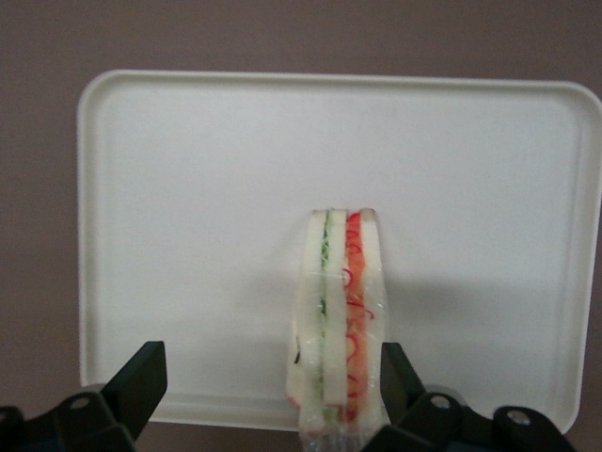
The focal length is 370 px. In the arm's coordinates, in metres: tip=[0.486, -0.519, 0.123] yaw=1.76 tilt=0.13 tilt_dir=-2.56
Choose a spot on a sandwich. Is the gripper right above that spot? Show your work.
Sandwich: pixel (338, 320)
Going straight down, the gripper lands at: (294, 291)
Error right in the picture ~ 0.029 m
Error up in the picture ~ -0.002 m
Picture right, in the arm's axes = (cos(yaw), sin(yaw)) = (cos(1.76), sin(1.76)) = (-0.188, 0.982)
Picture up, in the arm's axes = (-sin(yaw), cos(yaw)) = (-0.982, -0.188)
Move = error right * picture right + error up * picture up = 0.029 * (-0.188, 0.982) + (-0.002) * (-0.982, -0.188) = (-0.003, 0.029) m
Target = tip + move = (0.486, -0.519) + (-0.003, 0.029) = (0.483, -0.490) m
Distance to move = sqrt((-0.003)**2 + 0.029**2) = 0.029 m
Lined up (within 0.02 m)? 0.029 >= 0.02, so no
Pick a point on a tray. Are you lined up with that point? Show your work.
Tray: pixel (188, 188)
Going straight down, the gripper lands at: (294, 291)
Error right in the picture ~ -0.079 m
Error up in the picture ~ 0.080 m
Picture right, in the arm's axes = (cos(yaw), sin(yaw)) = (cos(1.76), sin(1.76)) = (-0.188, 0.982)
Picture up, in the arm's axes = (-sin(yaw), cos(yaw)) = (-0.982, -0.188)
Move = error right * picture right + error up * picture up = -0.079 * (-0.188, 0.982) + 0.080 * (-0.982, -0.188) = (-0.064, -0.093) m
Target = tip + move = (0.486, -0.519) + (-0.064, -0.093) = (0.422, -0.612) m
Distance to move = sqrt((-0.064)**2 + (-0.093)**2) = 0.113 m
Lined up (within 0.02 m)? 0.113 >= 0.02, so no
